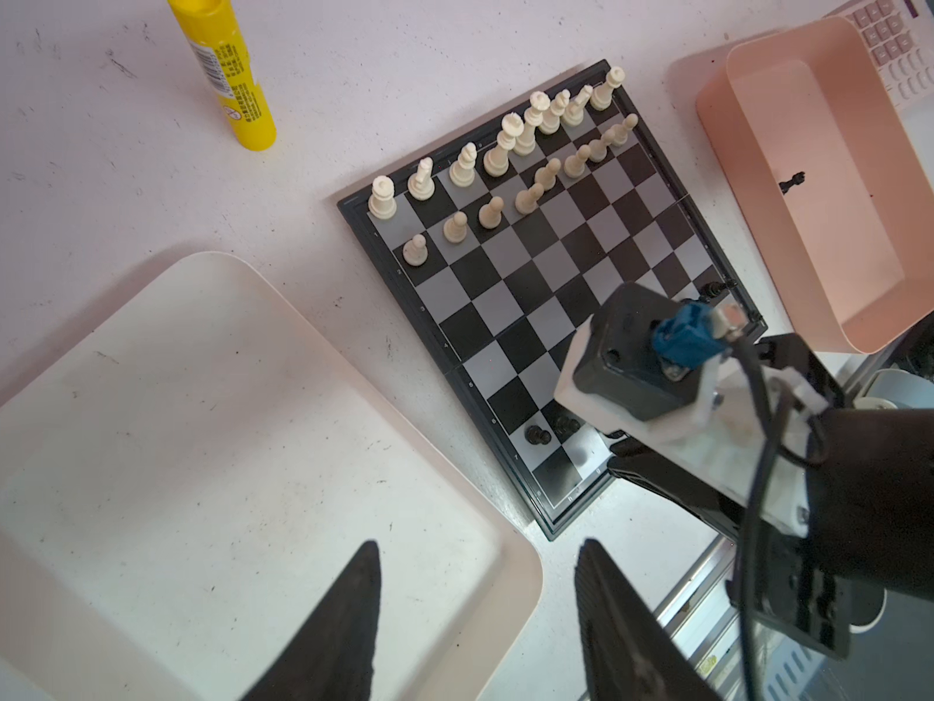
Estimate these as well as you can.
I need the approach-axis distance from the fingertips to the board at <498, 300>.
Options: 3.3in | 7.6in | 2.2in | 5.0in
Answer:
7.6in
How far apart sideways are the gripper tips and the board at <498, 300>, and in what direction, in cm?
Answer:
right by 1.9cm
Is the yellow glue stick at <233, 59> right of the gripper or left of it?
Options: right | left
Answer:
left
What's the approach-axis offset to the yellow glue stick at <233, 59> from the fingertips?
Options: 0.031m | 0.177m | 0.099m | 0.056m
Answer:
0.177m
